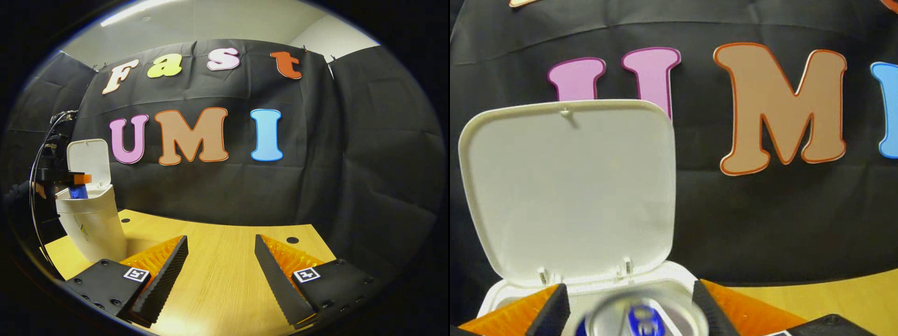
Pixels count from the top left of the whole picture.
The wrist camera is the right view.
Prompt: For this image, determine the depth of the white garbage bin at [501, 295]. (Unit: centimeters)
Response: 17.1 cm.

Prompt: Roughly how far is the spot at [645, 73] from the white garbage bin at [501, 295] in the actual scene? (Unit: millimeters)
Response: I get 508 mm.

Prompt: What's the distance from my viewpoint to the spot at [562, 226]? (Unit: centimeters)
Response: Somewhere near 21.4 cm.

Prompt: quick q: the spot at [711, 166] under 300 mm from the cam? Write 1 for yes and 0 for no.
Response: 0

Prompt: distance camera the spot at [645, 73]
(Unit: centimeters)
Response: I'd estimate 50.0 cm.

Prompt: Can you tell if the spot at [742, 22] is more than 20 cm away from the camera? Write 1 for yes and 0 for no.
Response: 1

